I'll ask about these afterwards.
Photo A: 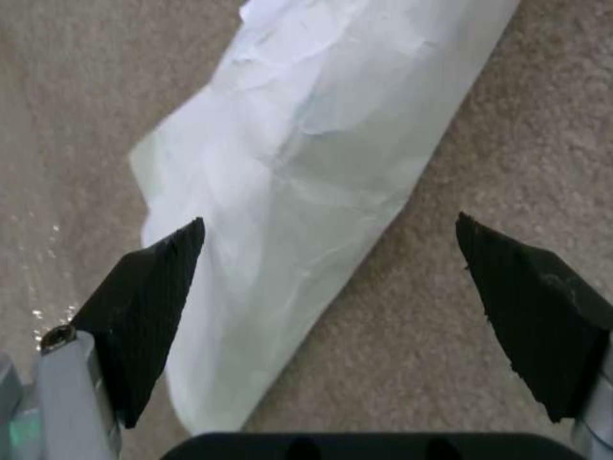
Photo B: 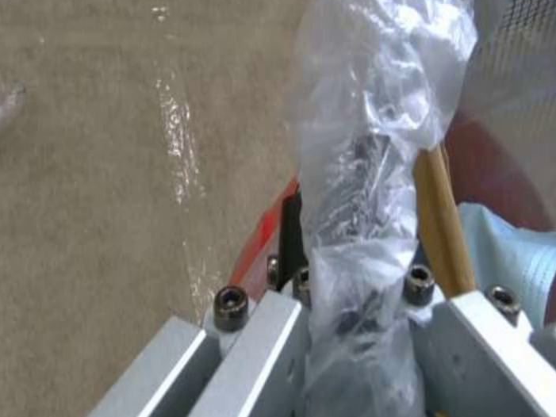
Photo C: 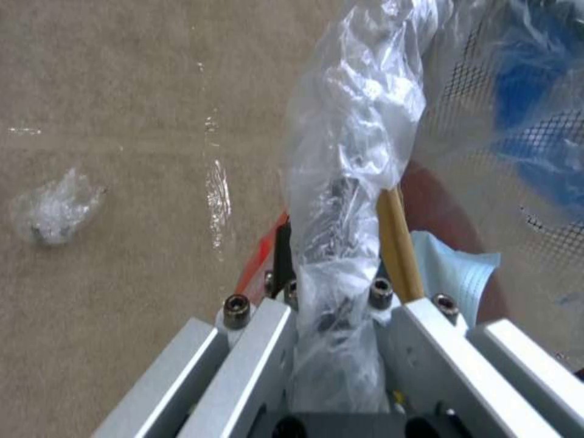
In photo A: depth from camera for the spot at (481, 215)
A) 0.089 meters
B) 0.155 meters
B
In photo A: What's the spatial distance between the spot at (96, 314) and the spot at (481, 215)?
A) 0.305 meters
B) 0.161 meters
B
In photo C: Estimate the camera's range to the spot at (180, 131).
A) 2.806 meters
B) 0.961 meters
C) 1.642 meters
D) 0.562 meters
D
